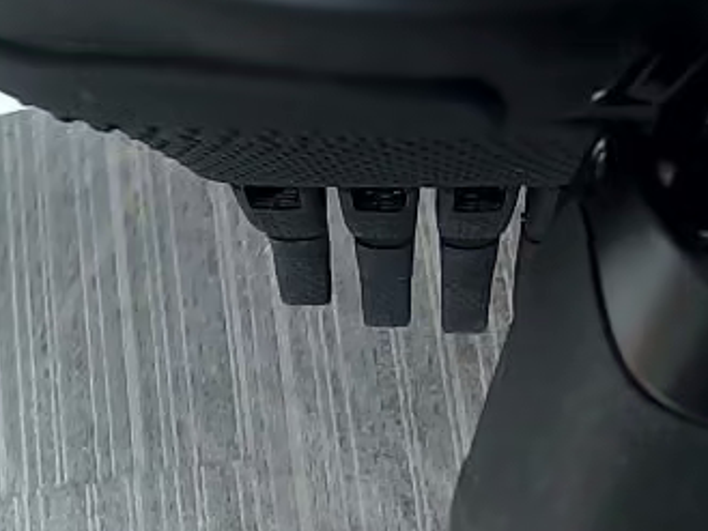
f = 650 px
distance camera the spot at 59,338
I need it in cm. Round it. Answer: From the lens, the spot at 59,338 is about 66 centimeters away.
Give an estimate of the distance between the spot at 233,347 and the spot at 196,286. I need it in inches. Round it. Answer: A straight line from the spot at 233,347 to the spot at 196,286 would be 3 inches long.
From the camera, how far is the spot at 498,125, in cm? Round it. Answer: From where the picture was taken, the spot at 498,125 is about 7 centimeters away.
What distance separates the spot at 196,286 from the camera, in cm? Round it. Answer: The camera is separated from the spot at 196,286 by 63 centimeters.
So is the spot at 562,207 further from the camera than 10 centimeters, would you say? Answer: No.
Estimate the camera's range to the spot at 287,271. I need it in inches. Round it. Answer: The spot at 287,271 is at a depth of 6 inches.
